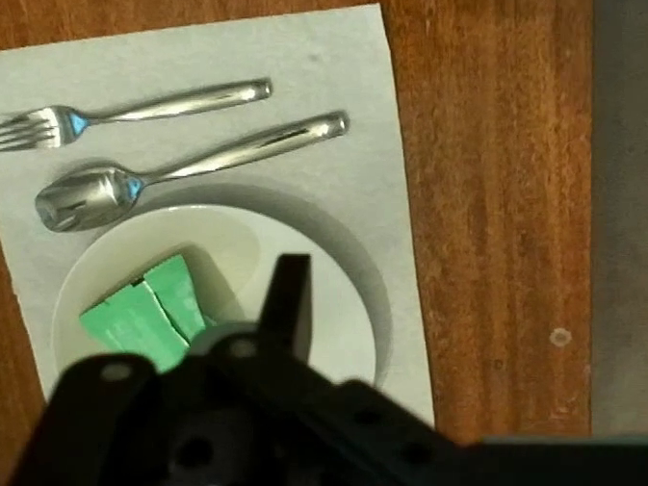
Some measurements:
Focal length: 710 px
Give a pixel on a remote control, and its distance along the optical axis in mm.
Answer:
Remote control not found
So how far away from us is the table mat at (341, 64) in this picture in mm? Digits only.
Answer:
443
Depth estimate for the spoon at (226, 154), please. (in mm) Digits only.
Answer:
463
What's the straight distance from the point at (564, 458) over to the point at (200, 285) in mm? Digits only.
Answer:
416
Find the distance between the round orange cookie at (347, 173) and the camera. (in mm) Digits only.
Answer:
No round orange cookie in view
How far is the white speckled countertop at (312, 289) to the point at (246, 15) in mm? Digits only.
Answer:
White speckled countertop not visible
